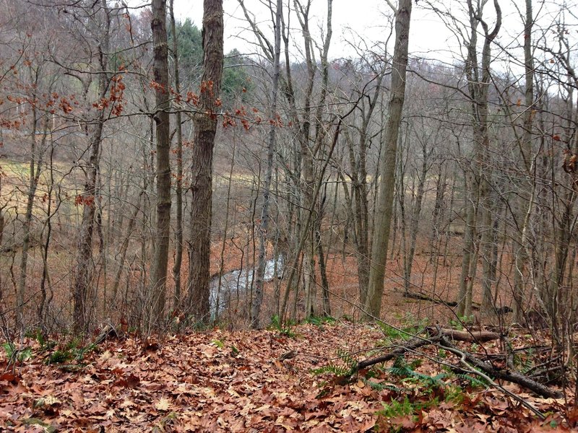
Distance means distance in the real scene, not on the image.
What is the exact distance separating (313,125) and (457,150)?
20.2 feet

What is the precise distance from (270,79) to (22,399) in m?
12.1

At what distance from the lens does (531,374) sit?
347 centimetres

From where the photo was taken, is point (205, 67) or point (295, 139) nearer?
point (205, 67)

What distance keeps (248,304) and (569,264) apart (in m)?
10.7

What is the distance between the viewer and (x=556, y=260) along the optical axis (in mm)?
3803

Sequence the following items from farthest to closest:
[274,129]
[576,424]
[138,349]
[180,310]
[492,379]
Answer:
[274,129], [180,310], [138,349], [492,379], [576,424]

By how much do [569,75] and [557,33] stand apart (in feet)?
6.05

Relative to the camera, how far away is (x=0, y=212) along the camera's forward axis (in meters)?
13.2

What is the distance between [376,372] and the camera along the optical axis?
13.2ft

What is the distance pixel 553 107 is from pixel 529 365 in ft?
32.1

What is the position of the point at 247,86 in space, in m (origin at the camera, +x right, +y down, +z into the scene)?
(-1.51, -4.70, 15.30)

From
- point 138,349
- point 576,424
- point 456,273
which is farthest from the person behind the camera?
point 456,273

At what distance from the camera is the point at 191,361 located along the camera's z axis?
16.6 ft

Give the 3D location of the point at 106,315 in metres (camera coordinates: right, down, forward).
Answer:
(-2.73, 1.48, 6.31)

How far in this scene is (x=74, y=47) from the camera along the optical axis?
43.8 ft

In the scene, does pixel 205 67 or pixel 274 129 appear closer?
pixel 205 67

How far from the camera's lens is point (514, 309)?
1172 centimetres

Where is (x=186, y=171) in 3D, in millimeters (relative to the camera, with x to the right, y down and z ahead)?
(-3057, -1350, 12625)

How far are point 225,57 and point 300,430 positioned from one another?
7.15 meters

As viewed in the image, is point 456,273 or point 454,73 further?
point 456,273

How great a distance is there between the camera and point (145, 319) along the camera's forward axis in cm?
553

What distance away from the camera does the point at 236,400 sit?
4105mm
